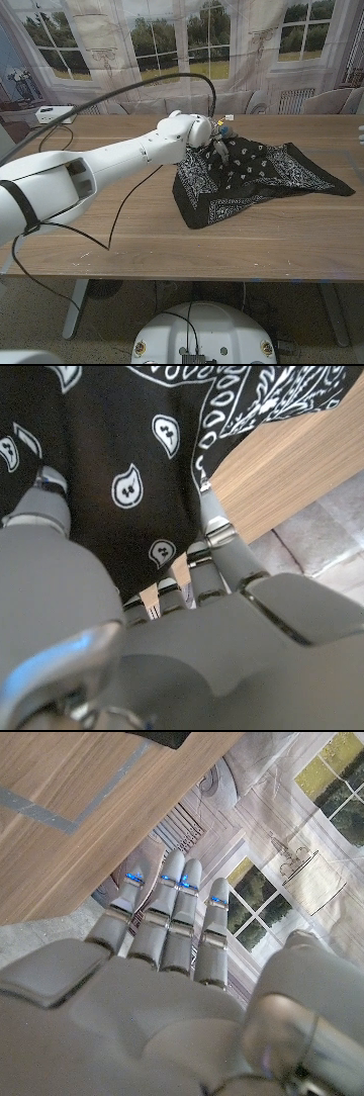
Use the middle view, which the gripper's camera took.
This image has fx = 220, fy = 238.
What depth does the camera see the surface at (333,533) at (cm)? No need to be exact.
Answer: ~38 cm.
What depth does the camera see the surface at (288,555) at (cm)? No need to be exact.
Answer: ~41 cm.
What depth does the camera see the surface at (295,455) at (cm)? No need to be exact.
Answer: ~28 cm.
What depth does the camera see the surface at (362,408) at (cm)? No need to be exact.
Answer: ~27 cm.
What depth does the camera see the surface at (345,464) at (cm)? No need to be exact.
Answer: ~34 cm.
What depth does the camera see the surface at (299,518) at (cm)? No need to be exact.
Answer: ~41 cm.
